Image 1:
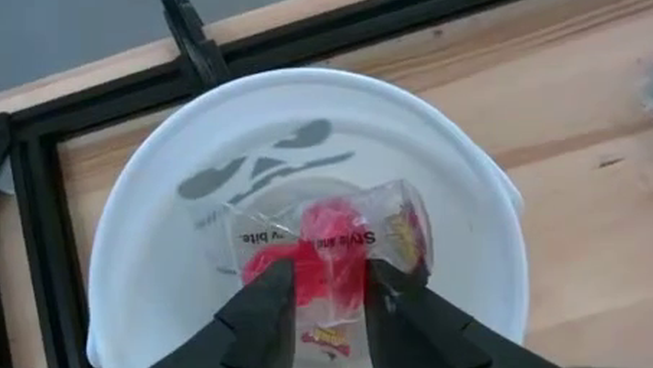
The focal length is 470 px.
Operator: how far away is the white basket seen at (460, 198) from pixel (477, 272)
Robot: 2.8 cm
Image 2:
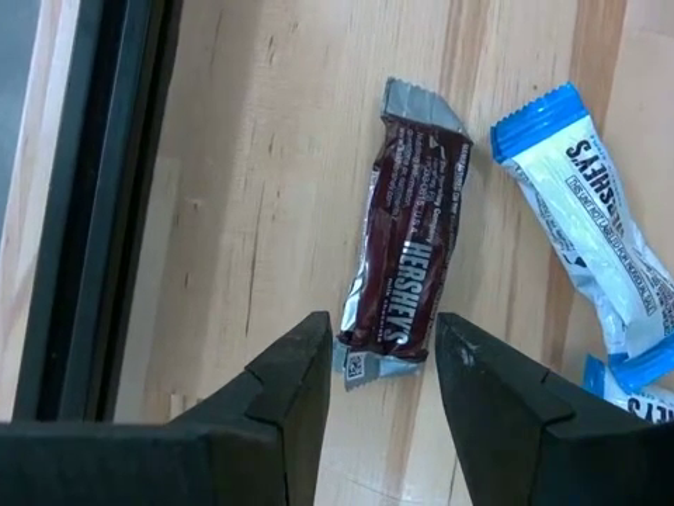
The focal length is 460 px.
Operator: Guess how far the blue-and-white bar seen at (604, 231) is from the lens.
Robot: 12.3 cm
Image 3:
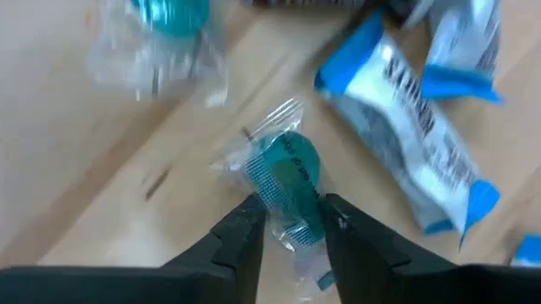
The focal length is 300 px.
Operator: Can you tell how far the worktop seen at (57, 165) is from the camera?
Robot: 8.9 cm
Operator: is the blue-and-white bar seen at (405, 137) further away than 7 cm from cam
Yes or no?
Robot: yes
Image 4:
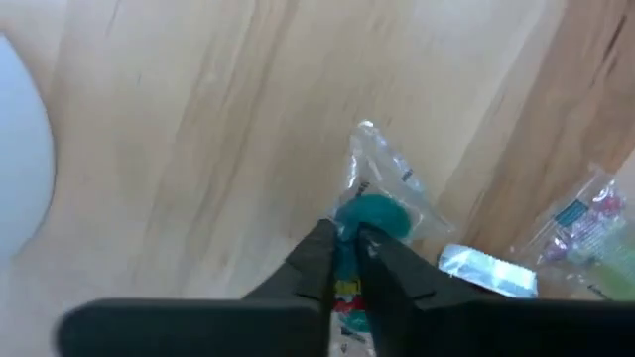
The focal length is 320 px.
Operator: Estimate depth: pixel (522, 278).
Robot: 9.8 cm
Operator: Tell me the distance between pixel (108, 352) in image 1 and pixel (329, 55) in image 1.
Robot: 20.4 cm
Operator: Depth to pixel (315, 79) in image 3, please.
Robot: 9.7 cm
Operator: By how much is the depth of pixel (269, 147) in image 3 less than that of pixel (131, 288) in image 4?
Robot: 2.7 cm
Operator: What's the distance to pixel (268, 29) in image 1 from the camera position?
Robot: 28.1 cm
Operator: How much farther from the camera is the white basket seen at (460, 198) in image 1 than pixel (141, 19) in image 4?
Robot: 8.4 cm
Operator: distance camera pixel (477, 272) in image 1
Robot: 17.9 cm
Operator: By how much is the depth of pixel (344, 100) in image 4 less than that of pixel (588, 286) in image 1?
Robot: 16.7 cm
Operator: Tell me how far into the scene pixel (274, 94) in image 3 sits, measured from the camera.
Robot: 9.9 cm
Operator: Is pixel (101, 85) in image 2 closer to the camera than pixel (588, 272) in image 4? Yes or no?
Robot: no
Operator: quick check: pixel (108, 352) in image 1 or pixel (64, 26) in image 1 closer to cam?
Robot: pixel (108, 352) in image 1
